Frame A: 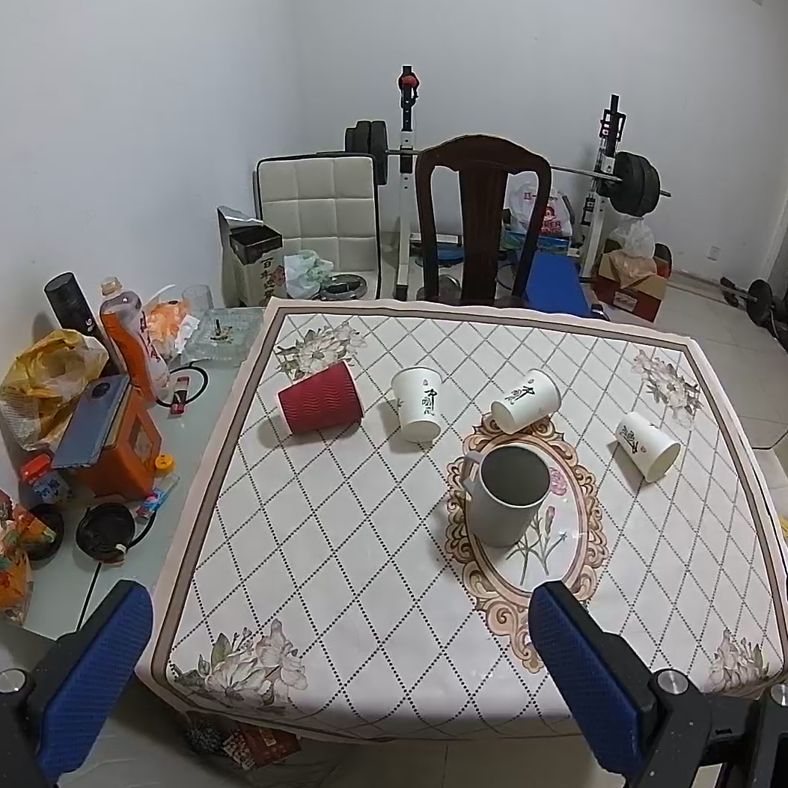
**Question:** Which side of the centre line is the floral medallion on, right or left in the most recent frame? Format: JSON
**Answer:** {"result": "right"}

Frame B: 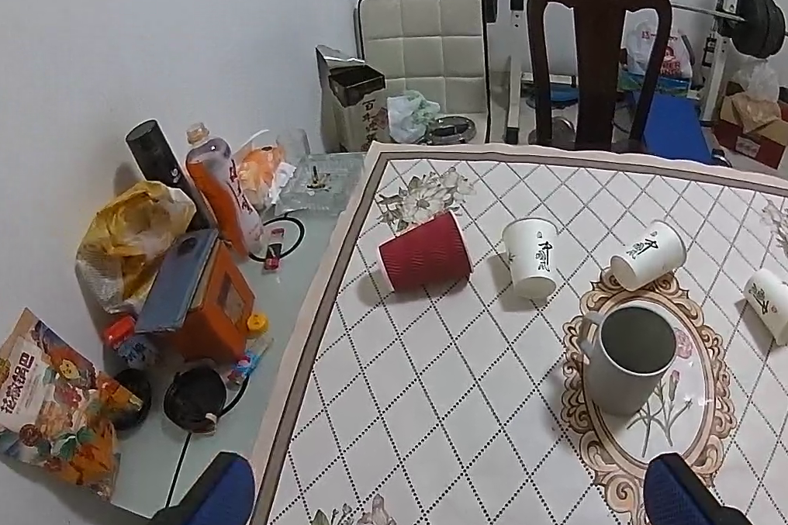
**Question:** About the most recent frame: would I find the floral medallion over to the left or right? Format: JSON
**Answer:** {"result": "right"}

